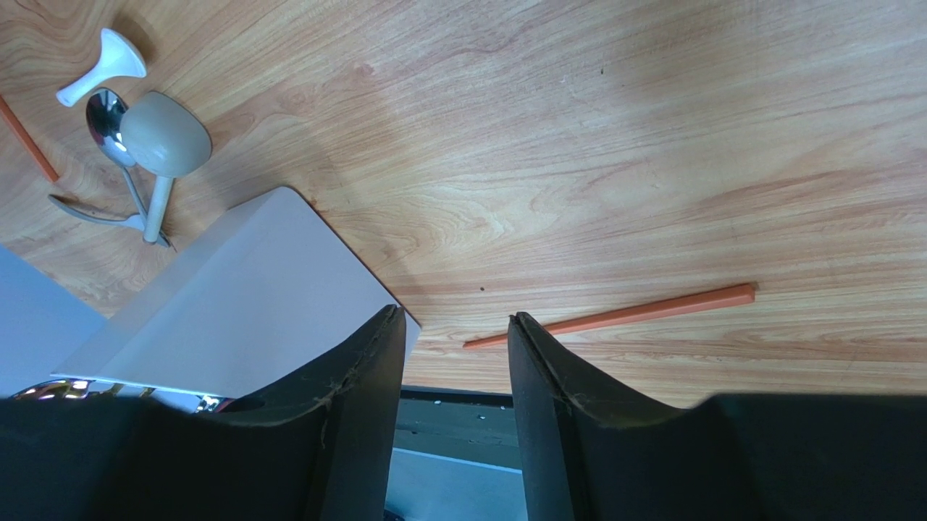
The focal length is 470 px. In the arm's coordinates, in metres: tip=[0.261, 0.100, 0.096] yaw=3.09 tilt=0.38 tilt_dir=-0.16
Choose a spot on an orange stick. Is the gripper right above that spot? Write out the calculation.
Orange stick: pixel (735, 295)
Spot straight below the gripper: (528, 162)
Error right in the image ≈ 0.099 m
Error up in the image ≈ -0.043 m
Image right, in the arm's axes = (cos(yaw), sin(yaw)) = (cos(3.09), sin(3.09)) = (-0.999, 0.052)
Image up, in the arm's axes = (-sin(yaw), cos(yaw)) = (-0.052, -0.999)
Move = error right * image right + error up * image up = 0.099 * (-0.999, 0.052) + (-0.043) * (-0.052, -0.999) = (-0.097, 0.048) m
New position = tip + move = (0.261, 0.100) + (-0.097, 0.048) = (0.164, 0.148) m
Distance to move = sqrt((-0.097)^2 + 0.048^2) = 0.108 m
Lined up (within 0.02 m)? 0.108 >= 0.02, so no
